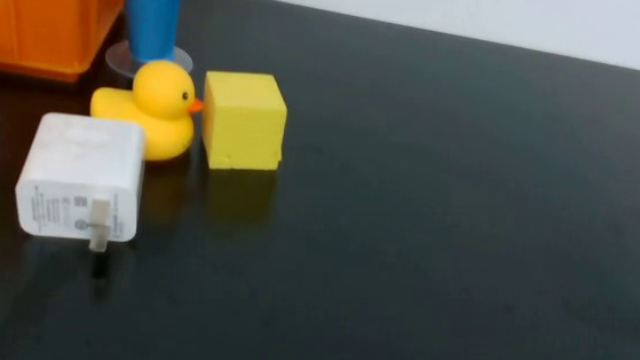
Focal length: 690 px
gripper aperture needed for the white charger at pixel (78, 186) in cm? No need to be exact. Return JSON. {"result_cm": 5}
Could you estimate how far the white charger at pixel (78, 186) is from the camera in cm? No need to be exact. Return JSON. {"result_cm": 29}
